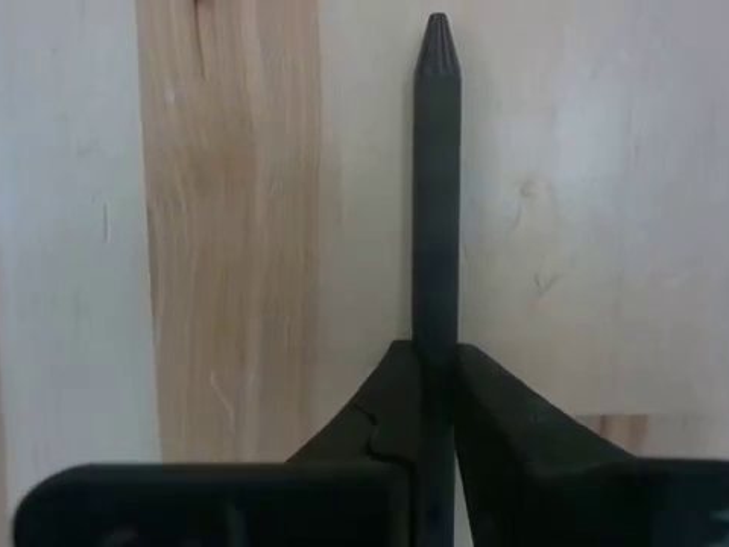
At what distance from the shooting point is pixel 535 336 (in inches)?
4.18

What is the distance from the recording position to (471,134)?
0.336ft

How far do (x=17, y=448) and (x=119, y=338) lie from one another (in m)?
0.035

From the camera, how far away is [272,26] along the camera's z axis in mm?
102

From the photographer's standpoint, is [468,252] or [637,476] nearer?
[637,476]

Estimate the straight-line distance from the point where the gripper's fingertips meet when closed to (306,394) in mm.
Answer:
28

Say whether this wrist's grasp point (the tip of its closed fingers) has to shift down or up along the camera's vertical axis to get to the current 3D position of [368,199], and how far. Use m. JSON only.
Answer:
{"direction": "up", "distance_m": 0.035}

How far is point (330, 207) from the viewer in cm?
10.5

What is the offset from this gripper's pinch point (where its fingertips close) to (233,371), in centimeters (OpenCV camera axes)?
(-4.3, 0.2, 0.0)

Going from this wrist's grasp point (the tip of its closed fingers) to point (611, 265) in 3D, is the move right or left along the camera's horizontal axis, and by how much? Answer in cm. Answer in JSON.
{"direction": "right", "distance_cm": 3.9}

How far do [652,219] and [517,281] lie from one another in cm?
3.2

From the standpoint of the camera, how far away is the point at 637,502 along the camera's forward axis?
3.6 centimetres

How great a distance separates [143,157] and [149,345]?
0.040 meters

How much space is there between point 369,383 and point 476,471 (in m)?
0.022

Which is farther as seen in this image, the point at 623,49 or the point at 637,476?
the point at 623,49

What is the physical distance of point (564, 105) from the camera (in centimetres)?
10.1

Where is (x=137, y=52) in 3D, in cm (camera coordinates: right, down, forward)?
(-4.6, -4.5, 10.3)

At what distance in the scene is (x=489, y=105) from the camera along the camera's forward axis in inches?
4.01

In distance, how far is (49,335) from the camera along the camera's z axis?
0.109 meters

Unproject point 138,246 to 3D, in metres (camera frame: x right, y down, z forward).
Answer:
(-0.048, -0.006, 0.107)

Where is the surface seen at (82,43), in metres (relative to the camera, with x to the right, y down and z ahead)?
(-0.058, -0.047, 0.103)

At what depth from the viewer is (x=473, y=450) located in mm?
77

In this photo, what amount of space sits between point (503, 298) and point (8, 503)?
120mm

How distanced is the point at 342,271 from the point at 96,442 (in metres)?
0.067
